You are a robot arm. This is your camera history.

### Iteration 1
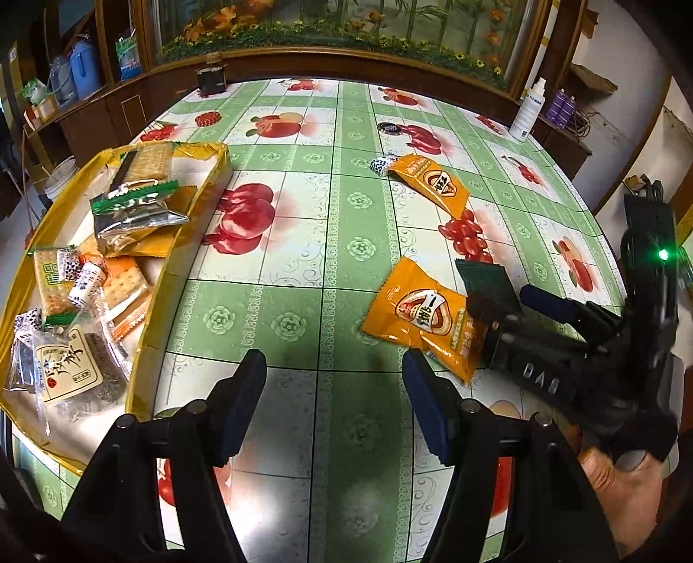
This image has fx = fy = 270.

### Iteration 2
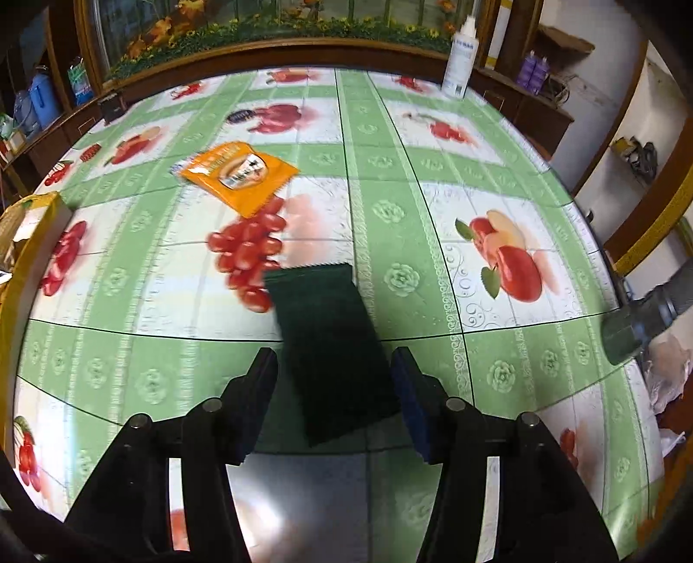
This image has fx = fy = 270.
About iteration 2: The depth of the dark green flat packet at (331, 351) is 0.135 meters.
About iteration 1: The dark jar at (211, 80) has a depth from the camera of 0.366 meters.
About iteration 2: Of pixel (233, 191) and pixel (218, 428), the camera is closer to pixel (218, 428).
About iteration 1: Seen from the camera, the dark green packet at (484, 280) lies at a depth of 0.203 meters.
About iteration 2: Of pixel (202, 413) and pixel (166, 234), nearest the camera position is pixel (202, 413).
